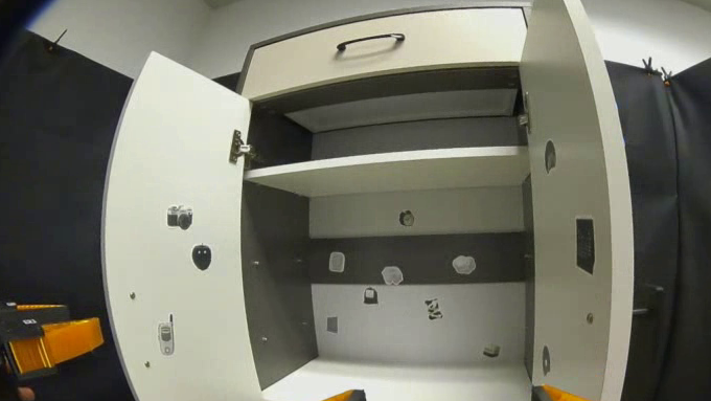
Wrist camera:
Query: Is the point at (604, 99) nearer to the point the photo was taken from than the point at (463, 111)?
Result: yes
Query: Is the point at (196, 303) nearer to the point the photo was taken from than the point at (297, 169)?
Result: yes
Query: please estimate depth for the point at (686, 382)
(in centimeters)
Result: about 43.5 centimetres
